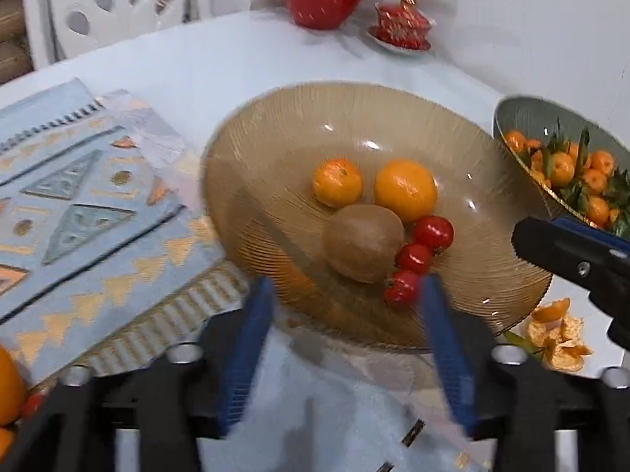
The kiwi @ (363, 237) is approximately 0.054 meters in width.
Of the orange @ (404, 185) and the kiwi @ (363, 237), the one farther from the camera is the orange.
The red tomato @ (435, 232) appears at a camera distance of 0.295 meters.
